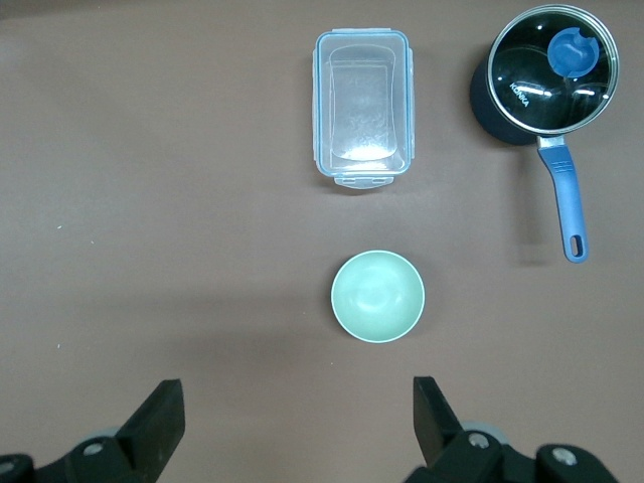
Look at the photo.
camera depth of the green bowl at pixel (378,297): 597 mm
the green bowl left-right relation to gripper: right
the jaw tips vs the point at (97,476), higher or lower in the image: higher
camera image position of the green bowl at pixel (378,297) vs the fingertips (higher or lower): higher
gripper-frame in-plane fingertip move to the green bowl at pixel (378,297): 98 mm right, 73 mm down
